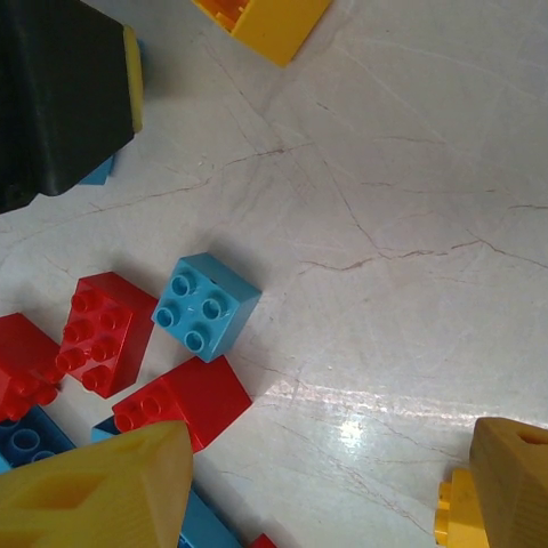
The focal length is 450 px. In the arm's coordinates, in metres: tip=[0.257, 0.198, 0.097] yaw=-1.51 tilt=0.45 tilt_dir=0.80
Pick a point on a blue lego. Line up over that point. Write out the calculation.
Blue lego: pixel (204, 303)
Where the gripper would land: (397, 338)
Gap right in the image ≈ -0.070 m
Gap up in the image ≈ 0.014 m
Image right, in the arm's axes = (cos(yaw), sin(yaw)) = (cos(-1.51), sin(-1.51)) = (0.061, -0.998)
Image up, in the arm's axes = (-sin(yaw), cos(yaw)) = (0.998, 0.061)
Move = gap right * image right + gap up * image up = -0.070 * (0.061, -0.998) + 0.014 * (0.998, 0.061) = (0.010, 0.071) m
New position = tip + move = (0.257, 0.198) + (0.010, 0.071) = (0.267, 0.269) m
Length of the move = sqrt(0.010^2 + 0.071^2) = 0.072 m
Lined up before the move (within 0.02 m)? 0.072 >= 0.02, so no
